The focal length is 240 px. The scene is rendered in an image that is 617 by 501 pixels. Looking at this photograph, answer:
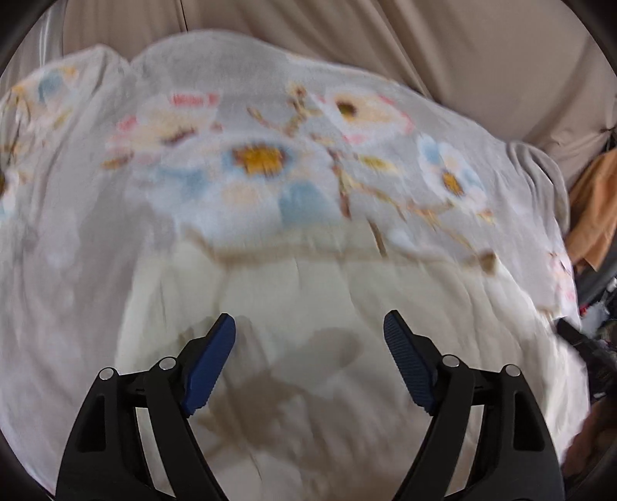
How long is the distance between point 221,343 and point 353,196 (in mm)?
219

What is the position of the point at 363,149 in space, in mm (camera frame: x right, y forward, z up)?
(82, 323, 150)

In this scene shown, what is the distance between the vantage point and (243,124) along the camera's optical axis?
29.4cm

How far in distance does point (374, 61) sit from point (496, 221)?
42.4 cm

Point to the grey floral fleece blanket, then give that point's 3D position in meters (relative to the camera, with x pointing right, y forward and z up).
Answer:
(162, 216), at (-0.141, 0.197, 0.033)

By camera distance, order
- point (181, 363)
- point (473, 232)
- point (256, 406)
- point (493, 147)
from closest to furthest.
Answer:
point (181, 363) < point (256, 406) < point (473, 232) < point (493, 147)

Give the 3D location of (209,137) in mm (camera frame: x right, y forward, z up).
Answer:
(-130, 269, 149)

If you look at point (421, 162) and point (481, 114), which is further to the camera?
point (481, 114)

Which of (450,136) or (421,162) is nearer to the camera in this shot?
(421,162)

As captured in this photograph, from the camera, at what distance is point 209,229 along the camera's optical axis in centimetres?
20.2

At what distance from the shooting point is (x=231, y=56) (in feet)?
1.086

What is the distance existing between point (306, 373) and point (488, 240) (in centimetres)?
34.4

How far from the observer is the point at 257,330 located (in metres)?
0.152

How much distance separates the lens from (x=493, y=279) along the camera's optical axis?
0.221m

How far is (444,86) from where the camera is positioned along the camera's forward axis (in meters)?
0.402

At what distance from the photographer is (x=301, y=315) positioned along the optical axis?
162 millimetres

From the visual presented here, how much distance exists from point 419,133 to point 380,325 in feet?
1.167

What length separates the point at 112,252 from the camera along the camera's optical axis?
0.163 meters

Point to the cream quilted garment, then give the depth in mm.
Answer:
(309, 293), 171 mm
